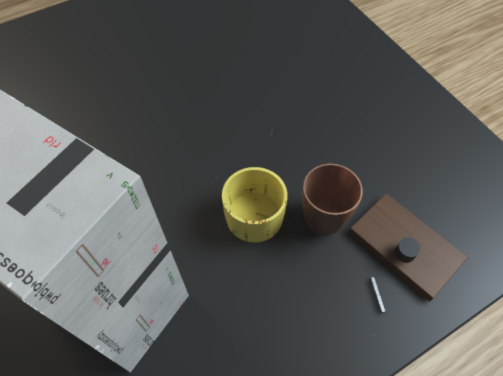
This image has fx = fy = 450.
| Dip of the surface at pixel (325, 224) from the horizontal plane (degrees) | 84 |
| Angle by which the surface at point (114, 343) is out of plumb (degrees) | 0 |
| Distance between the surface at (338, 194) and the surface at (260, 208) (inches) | 3 |
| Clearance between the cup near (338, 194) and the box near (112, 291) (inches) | 5 |
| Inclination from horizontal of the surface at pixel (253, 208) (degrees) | 0 |
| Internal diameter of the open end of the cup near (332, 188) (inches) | 2 |
